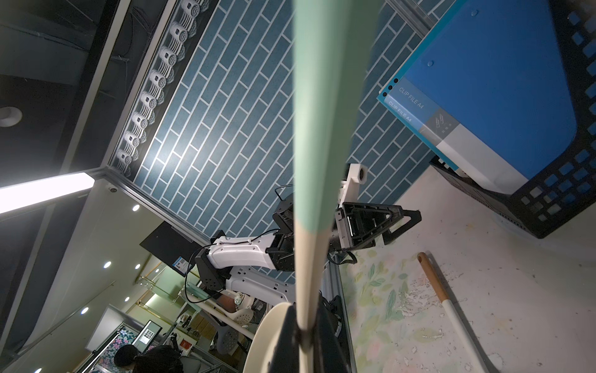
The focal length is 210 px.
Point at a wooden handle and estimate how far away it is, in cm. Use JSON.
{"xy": [423, 258], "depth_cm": 46.5}
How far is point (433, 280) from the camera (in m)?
0.41
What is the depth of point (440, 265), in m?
0.44
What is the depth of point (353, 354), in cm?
49.7
